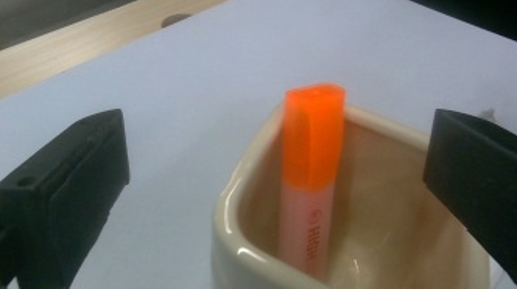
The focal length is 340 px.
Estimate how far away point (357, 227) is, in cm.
18.7
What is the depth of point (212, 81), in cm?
31.0
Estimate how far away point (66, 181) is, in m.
0.06
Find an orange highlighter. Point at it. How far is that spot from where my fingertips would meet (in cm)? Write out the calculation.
Where the fingertips would meet: pixel (270, 125), depth ≈ 11.4 cm
Orange highlighter: pixel (312, 176), depth ≈ 13.6 cm
Ahead = object depth − fingertip depth = 13.6 − 11.4 = 2.2 cm
Right of the fingertips ≈ 1.9 cm
Down from the fingertips ≈ 2.2 cm
Distance = √(ahead² + right² + down²) = √(2.2² + 1.9² + 2.2²) = 3.6 cm
